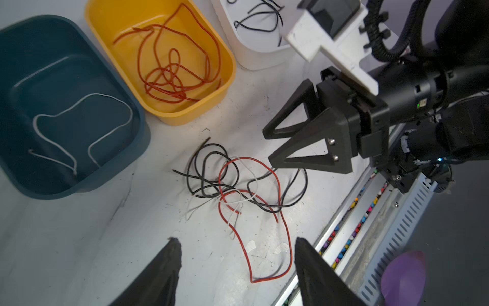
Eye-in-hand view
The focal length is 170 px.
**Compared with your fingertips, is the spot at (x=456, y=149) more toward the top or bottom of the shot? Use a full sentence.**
The spot at (x=456, y=149) is closer to the top edge than the fingertips.

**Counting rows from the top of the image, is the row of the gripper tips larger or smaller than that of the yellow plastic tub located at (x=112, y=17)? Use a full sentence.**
The row number is larger for the gripper tips.

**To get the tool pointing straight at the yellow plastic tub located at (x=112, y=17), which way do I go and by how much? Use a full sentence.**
The in-plane displacement between the gripper axis and the yellow plastic tub located at (x=112, y=17) amounts to 222 mm to the left and 149 mm up.

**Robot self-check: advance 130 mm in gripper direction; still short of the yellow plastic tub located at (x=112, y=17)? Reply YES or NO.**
YES

